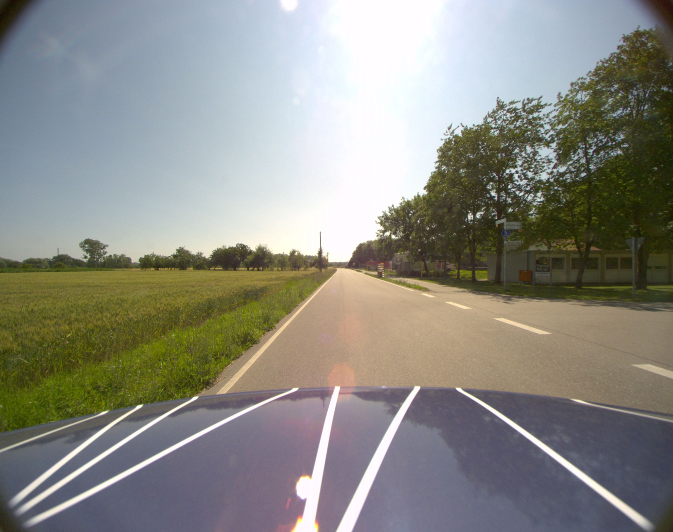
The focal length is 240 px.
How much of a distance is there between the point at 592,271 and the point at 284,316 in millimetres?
27113

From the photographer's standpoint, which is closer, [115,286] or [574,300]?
[574,300]

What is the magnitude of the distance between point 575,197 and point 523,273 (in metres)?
7.25

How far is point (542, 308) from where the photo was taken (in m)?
8.52

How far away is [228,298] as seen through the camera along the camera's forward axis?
28.2ft

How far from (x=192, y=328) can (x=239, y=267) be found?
73904 millimetres

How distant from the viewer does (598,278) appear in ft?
67.5

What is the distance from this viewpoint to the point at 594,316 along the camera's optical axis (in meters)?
7.09

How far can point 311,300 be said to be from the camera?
38.2ft

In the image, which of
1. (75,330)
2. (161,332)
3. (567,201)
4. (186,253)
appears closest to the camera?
(75,330)

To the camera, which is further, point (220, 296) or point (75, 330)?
point (220, 296)

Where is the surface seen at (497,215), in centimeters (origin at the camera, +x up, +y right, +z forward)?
(506, 1522, 2251)

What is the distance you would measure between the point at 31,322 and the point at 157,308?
209 centimetres

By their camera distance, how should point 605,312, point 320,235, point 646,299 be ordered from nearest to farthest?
point 605,312, point 646,299, point 320,235

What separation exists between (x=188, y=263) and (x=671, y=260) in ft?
306

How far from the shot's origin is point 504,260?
24.0 m

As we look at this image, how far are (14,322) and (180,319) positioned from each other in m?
2.66

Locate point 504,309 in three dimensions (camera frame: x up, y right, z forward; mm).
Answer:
(-1434, 5920, 8382)

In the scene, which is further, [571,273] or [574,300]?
[571,273]

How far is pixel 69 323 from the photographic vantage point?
4639mm

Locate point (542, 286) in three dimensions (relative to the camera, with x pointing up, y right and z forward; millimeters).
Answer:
(-1451, 16766, 19332)

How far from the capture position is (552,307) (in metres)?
8.74

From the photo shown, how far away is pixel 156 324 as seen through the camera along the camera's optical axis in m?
5.33
